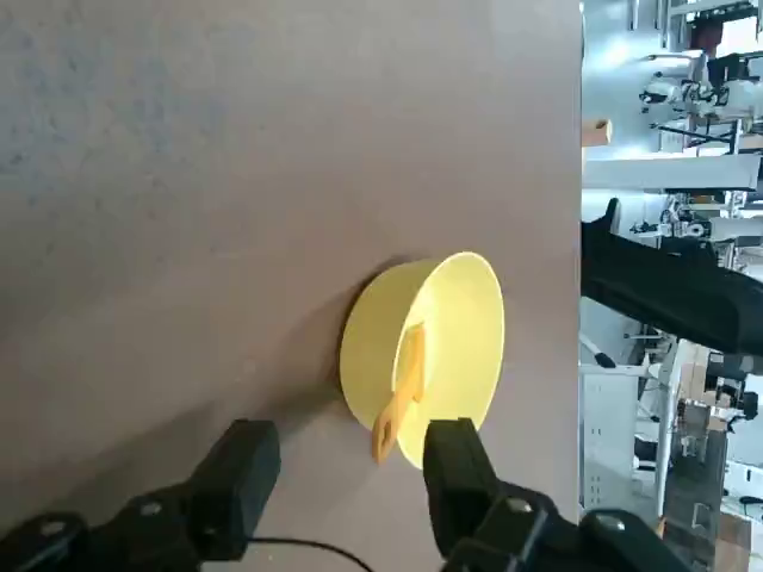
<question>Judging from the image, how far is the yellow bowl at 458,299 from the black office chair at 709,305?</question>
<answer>62.2 centimeters</answer>
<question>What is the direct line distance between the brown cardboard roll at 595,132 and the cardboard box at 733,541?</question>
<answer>210.1 centimeters</answer>
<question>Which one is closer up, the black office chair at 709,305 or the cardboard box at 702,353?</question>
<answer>The black office chair</answer>
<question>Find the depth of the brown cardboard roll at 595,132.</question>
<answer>192.3 centimeters</answer>
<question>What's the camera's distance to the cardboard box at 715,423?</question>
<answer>206.9 centimeters</answer>
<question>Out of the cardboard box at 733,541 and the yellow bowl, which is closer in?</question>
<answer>The yellow bowl</answer>
